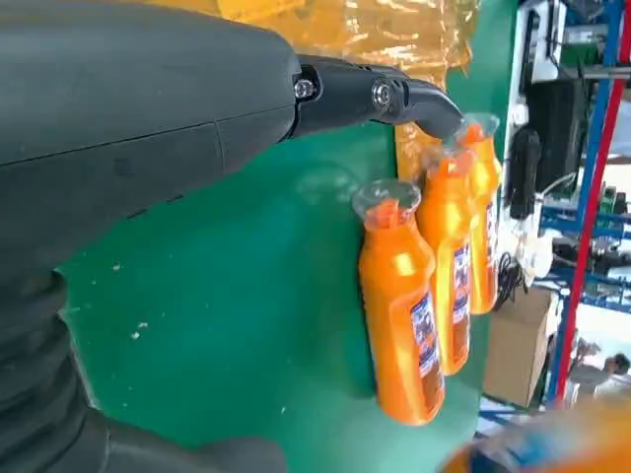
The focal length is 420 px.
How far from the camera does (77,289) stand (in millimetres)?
213

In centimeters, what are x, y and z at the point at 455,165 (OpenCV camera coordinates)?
(15.6, -7.9, 45.5)

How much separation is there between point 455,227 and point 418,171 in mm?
77

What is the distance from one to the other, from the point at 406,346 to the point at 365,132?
220mm

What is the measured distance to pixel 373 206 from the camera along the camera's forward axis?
1.267ft

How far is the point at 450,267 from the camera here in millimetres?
477

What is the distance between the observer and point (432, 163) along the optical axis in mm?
472

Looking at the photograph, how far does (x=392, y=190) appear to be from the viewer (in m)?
0.393

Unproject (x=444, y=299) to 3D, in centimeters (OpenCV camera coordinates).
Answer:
(15.2, 7.4, 48.7)

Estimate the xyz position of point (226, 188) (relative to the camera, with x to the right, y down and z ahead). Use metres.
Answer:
(-0.057, -0.031, 0.280)

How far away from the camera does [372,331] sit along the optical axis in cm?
44.2

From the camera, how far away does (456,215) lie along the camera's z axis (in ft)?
1.492

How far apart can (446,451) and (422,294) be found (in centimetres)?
56.8

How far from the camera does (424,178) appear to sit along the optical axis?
485 mm

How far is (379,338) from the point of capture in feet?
1.425
